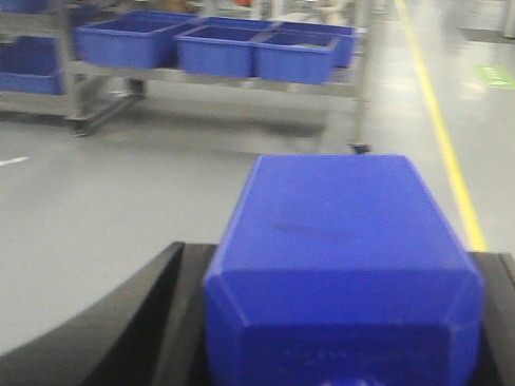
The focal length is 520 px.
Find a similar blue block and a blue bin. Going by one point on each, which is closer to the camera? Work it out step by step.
Similar blue block: pixel (343, 288), depth ≈ 7.8 cm
Blue bin: pixel (137, 40), depth ≈ 211.9 cm
Compare the depths: 7.8 < 211.9
Closer to the camera: similar blue block
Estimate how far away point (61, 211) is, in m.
1.95
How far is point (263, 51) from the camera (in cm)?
211.2
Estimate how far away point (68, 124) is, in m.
2.53
